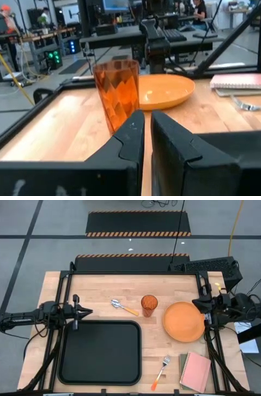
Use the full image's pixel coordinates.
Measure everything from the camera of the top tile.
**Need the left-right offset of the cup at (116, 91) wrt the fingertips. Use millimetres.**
left by 31 mm

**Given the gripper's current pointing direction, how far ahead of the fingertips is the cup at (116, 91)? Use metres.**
0.249 m

